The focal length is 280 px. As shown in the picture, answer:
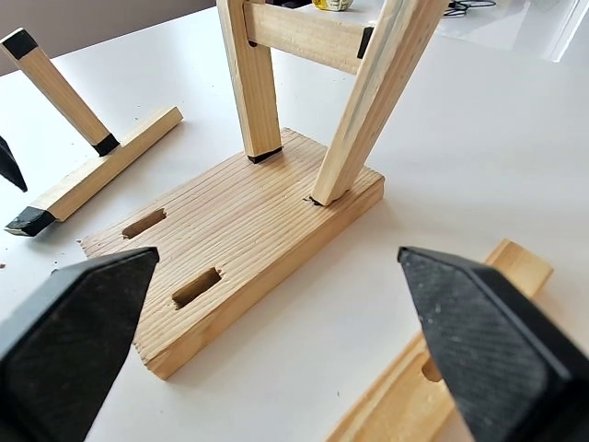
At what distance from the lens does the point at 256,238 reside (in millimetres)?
213

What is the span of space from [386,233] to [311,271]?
74 millimetres

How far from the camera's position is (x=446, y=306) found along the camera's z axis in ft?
0.23

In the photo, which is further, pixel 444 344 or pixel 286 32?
pixel 286 32

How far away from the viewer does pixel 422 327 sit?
3.24 inches

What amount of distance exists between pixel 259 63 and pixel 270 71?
11mm

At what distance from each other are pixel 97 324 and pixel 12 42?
12.51 inches

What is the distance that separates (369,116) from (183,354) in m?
0.19

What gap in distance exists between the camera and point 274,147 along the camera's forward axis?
0.907 feet

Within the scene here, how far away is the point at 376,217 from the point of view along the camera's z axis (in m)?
0.25

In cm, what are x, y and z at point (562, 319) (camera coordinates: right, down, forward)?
(17.7, 5.3, 17.9)

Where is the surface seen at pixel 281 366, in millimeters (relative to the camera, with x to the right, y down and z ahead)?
(-5, 82, 177)

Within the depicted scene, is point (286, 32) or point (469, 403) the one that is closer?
point (469, 403)

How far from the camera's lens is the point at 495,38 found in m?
0.47

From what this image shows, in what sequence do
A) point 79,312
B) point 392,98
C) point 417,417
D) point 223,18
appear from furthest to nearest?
1. point 223,18
2. point 392,98
3. point 417,417
4. point 79,312

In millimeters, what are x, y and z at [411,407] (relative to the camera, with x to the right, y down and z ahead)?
(60, 84, 138)

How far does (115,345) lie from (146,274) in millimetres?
24

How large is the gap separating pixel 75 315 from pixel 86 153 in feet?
1.26

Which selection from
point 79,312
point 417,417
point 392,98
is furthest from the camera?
point 392,98

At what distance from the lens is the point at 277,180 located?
0.25m

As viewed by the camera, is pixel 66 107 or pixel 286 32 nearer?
pixel 286 32

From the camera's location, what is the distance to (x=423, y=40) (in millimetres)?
148

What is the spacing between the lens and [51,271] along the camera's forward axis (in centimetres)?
24.3
